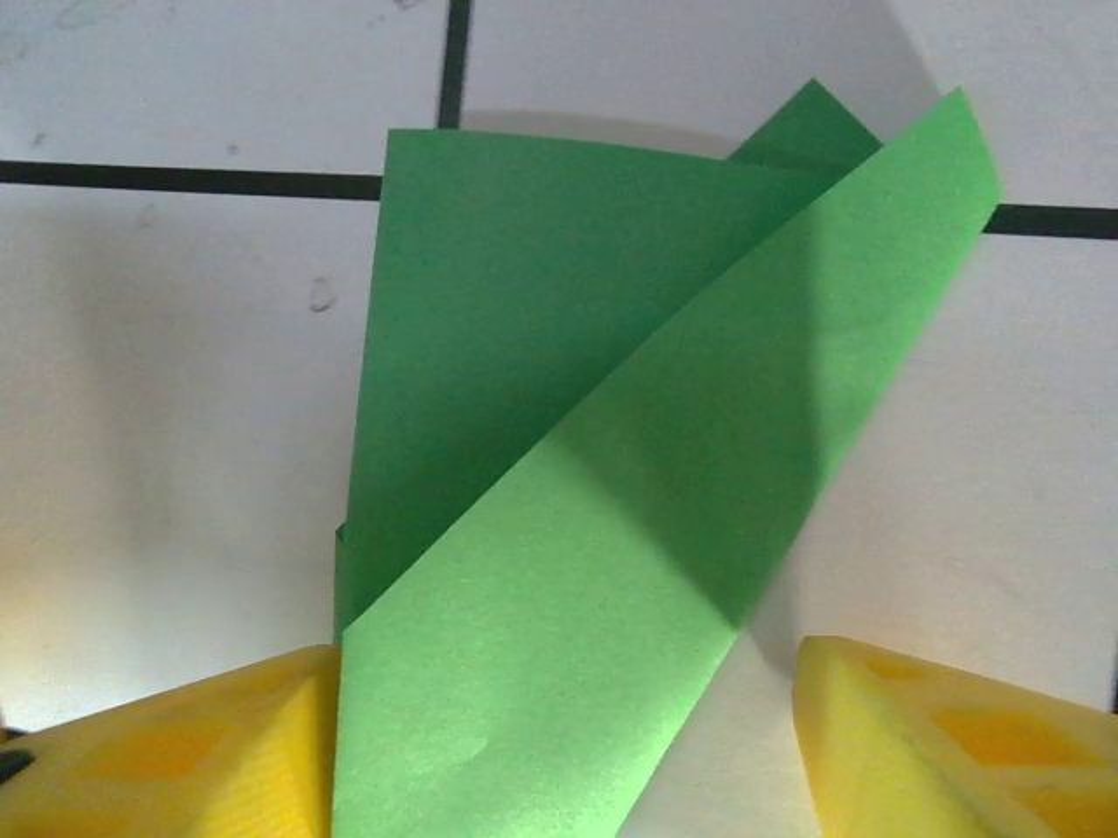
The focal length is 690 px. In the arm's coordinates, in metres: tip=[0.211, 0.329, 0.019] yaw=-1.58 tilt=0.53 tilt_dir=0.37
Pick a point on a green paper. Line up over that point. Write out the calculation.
Green paper: at (521, 680)
Spot straight below the gripper: (573, 680)
Offset right in the picture ≈ -0.005 m
Offset up in the picture ≈ 0.004 m
Picture right, in the arm's axes = (cos(yaw), sin(yaw)) = (cos(-1.58), sin(-1.58)) = (-0.009, -1.000)
Picture up, in the arm's axes = (-sin(yaw), cos(yaw)) = (1.000, -0.009)
Move = offset right · picture right + offset up · picture up = -0.005 · (-0.009, -1.000) + 0.004 · (1.000, -0.009) = (0.004, 0.005) m
Goal = tip + move = (0.211, 0.329) + (0.004, 0.005) = (0.215, 0.334) m
Distance to move = √(0.004² + 0.005²) = 0.006 m
Lined up to begin with (within 0.02 m)? 0.006 < 0.02, so yes
